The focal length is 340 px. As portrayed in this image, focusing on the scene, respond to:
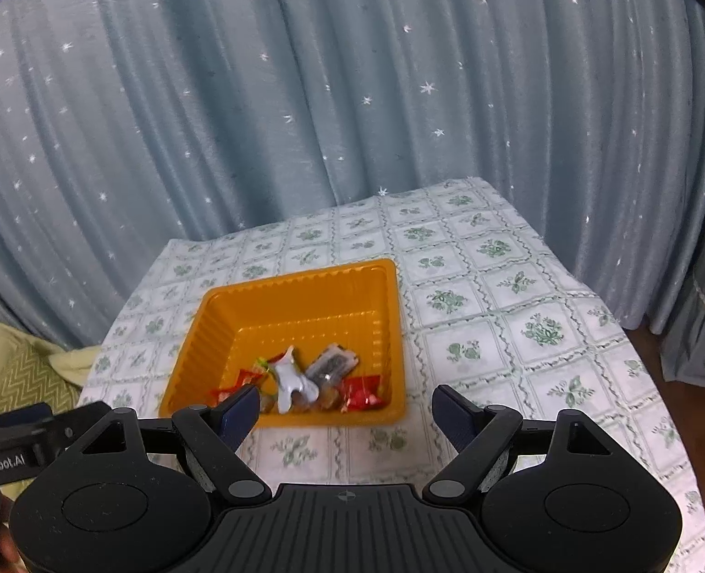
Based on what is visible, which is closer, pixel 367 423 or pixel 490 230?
pixel 367 423

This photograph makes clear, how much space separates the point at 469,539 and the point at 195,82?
32.43 inches

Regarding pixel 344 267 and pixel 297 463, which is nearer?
pixel 297 463

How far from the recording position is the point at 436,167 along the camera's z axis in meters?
0.723

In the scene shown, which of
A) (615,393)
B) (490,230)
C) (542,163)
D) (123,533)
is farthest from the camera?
(542,163)

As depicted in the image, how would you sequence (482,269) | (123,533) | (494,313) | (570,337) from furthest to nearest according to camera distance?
(482,269) > (494,313) > (570,337) > (123,533)

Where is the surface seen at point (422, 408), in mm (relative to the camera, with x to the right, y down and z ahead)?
(73, 126, 335)

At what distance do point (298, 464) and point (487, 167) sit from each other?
743 mm

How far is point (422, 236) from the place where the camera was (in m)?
0.571

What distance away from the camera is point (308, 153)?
2.248ft

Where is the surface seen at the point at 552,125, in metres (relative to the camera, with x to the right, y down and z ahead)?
(0.503, -0.412, 0.691)

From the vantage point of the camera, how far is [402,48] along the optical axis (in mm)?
568

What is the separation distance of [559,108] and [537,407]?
0.734 meters

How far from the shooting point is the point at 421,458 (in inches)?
11.52

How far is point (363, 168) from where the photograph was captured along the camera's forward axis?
2.471 feet

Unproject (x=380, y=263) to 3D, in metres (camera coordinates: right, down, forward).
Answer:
(0.035, -0.029, 0.420)

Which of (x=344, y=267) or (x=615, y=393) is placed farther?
(x=344, y=267)

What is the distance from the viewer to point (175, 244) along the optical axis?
0.762 m

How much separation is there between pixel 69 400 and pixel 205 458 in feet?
4.157

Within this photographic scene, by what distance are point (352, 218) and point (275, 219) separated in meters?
0.234

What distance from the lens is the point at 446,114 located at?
2.111ft

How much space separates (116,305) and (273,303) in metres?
0.769

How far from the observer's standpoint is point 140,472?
52mm
